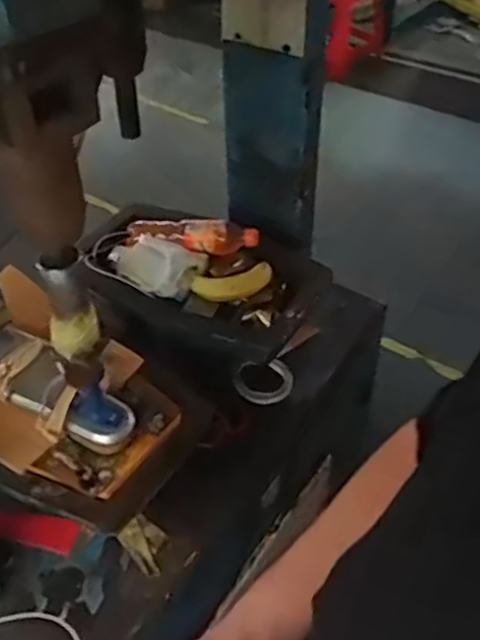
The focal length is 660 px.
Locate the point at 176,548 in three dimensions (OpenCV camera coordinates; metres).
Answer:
(-0.086, 0.307, 0.909)

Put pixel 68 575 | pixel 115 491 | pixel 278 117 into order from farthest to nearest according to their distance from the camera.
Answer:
pixel 278 117 > pixel 68 575 > pixel 115 491

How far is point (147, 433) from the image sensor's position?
0.828 m

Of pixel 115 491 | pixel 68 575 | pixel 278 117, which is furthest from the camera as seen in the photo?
pixel 278 117

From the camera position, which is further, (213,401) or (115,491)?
(213,401)

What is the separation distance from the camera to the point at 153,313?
102.8 cm

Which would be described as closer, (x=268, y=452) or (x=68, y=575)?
(x=68, y=575)

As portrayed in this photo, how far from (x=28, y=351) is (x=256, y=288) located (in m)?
0.371

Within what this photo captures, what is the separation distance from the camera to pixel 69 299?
688 mm

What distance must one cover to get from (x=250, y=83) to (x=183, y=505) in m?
0.644

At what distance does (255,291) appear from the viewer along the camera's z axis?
1065 millimetres

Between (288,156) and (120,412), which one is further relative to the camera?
(288,156)

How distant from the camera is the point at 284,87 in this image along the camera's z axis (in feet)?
3.279

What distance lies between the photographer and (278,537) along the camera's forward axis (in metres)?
1.152

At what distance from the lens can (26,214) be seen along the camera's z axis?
23.36 inches

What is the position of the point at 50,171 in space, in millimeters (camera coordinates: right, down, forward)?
(-166, -129, 569)

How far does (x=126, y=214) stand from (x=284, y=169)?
1.086 feet

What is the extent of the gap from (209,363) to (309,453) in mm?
252

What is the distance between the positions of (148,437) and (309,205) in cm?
53.6

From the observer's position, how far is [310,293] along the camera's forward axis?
1.084 meters

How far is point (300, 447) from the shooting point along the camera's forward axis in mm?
1145

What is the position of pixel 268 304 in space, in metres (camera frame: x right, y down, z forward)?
(0.046, -0.025, 1.068)

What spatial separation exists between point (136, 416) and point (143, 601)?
245mm
